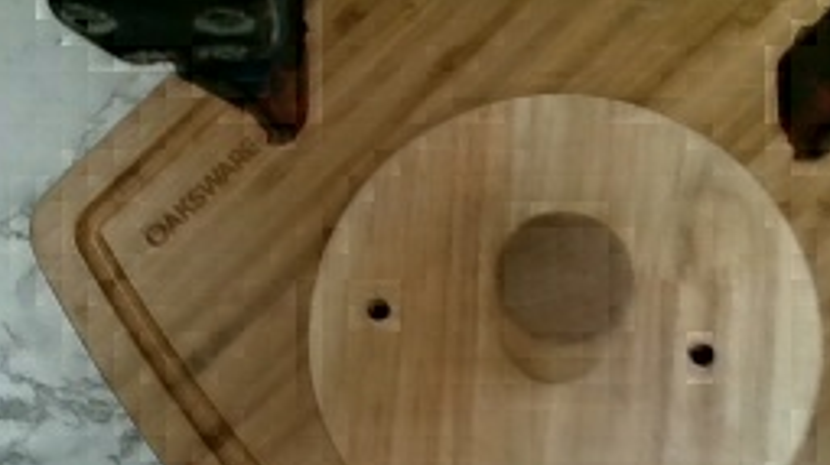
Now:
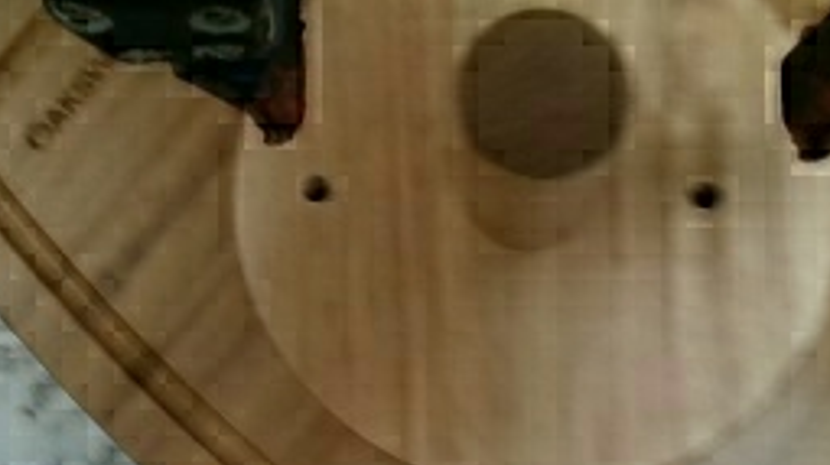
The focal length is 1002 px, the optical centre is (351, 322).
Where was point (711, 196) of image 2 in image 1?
[707, 355]
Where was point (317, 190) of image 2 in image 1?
[379, 310]
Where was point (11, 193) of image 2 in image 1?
[126, 277]
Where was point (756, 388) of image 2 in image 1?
out of view
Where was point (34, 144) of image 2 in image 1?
[150, 241]
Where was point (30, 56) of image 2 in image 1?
[159, 165]
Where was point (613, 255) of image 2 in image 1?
[617, 394]
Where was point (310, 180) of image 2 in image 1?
[374, 301]
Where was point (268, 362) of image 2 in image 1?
[321, 444]
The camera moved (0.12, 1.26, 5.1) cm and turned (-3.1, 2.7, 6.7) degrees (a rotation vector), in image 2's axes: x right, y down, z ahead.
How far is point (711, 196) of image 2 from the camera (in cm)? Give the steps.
Match in image 1: (707, 355)
Lens distortion: small
With the camera's turn undone = (707, 355) rotated by (3.1, -2.7, -6.7) degrees = (653, 262)
Disparity in y = 262 − 196 = 66 px
Pixels from centre = 262 − 322 = -60 px
Depth = (focal length × move down − pixels from centre × move ahead) / disparity = (1002 × 1.26 − (-60) × 5.1) / 66 = (1262.52 − (-306)) / 66 = 1568.52 / 66 = 23.8 cm
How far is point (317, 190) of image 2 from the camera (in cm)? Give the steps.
Match in image 1: (379, 310)
Lens distortion: small
With the camera's turn undone = (379, 310) rotated by (3.1, -2.7, -6.7) degrees = (327, 255)
Disparity in y = 255 − 190 = 65 px
Pixels from centre = 255 − 322 = -67 px
Depth = (focal length × move down − pixels from centre × move ahead) / disparity = (1002 × 1.26 − (-67) × 5.1) / 65 = (1262.52 − (-341.7)) / 65 = 1604.22 / 65 = 24.7 cm
